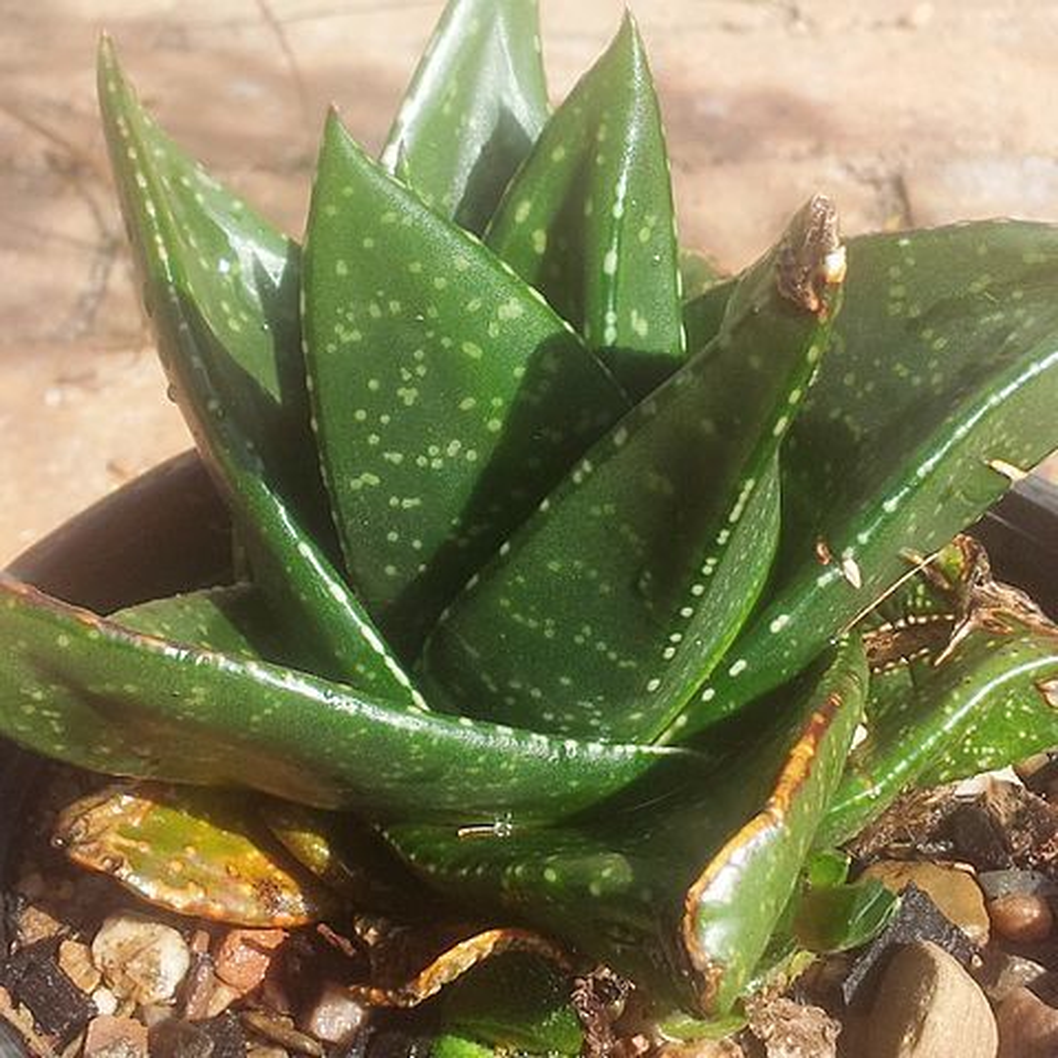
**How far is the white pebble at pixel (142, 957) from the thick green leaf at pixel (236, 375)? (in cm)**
It's about 7.8 cm.

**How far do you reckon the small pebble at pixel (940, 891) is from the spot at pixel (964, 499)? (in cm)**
Straight line: 7.4 cm.

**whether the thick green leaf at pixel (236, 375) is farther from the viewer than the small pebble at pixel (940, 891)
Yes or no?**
No.

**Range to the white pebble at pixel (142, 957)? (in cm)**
28.3 cm, roughly.

